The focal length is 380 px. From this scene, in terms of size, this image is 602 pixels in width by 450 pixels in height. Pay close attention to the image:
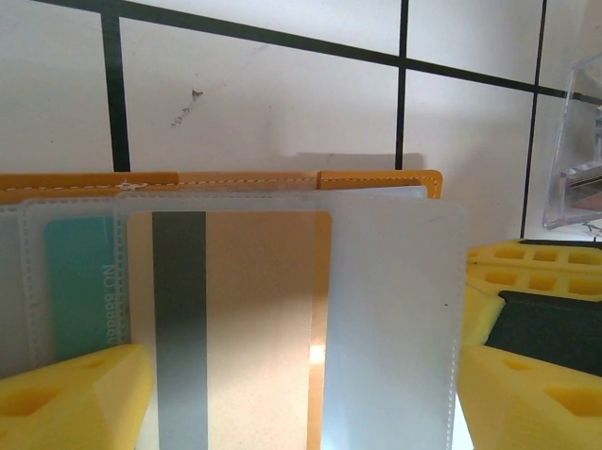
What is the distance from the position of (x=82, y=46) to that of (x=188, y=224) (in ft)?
0.161

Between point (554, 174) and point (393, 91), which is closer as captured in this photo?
point (393, 91)

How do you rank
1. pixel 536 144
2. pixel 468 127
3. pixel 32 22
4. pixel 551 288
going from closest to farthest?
pixel 32 22 → pixel 551 288 → pixel 468 127 → pixel 536 144

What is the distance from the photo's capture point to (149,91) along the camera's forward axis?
0.312ft

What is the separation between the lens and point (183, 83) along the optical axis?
0.326 feet

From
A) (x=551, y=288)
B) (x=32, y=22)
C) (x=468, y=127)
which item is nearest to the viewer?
(x=32, y=22)

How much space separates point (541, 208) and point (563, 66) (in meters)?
0.079

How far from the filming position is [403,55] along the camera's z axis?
140mm

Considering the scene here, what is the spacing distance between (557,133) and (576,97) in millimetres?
22

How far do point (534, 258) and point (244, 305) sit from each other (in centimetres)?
11.9

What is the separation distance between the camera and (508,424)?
0.238 feet

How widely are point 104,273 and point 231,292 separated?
0.095 ft

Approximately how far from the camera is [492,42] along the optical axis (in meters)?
0.168

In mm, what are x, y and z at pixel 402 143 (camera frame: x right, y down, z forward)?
(40, -32, 146)

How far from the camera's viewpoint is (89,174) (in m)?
0.089

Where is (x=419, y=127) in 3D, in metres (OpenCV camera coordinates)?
(0.048, -0.039, 0.150)

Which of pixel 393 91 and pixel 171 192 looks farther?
pixel 393 91

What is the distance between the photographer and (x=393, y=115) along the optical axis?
0.465ft

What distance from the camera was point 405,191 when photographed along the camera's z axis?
13.7cm

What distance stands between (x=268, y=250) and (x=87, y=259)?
41 millimetres

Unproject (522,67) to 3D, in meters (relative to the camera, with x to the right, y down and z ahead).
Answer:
(0.109, -0.078, 0.184)

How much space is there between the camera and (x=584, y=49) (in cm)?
21.4

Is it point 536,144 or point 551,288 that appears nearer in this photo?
point 551,288
